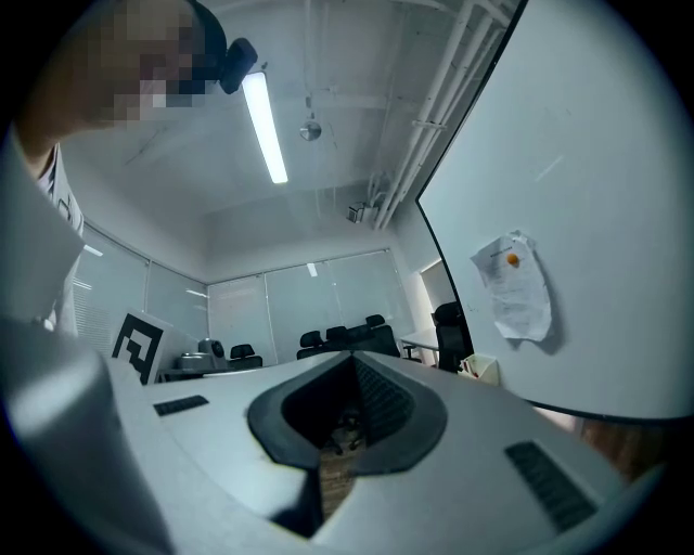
Estimate depth: point (455, 181).
Answer:
approximately 1.5 feet
What's the depth of point (288, 208) in this frame?
Answer:
approximately 9.7 feet
What is the true 3D distance from point (288, 208) to point (232, 304)?
Answer:
approximately 6.7 feet
depth of point (232, 304)
Answer:
approximately 8.0 feet
How far does the camera sit from point (210, 285)?
Answer:
approximately 8.1 feet
What's the range from the camera to point (325, 244)?
Answer:
approximately 9.5 feet
